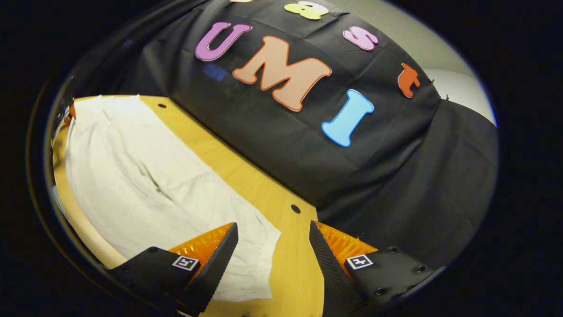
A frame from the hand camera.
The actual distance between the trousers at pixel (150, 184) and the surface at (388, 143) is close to 97.8 cm.
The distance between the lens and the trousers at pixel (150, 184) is 25.4 cm.
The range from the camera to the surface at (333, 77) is 56.4 cm.
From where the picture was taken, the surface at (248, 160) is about 75.3 cm away.
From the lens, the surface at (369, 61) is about 52.6 cm away.
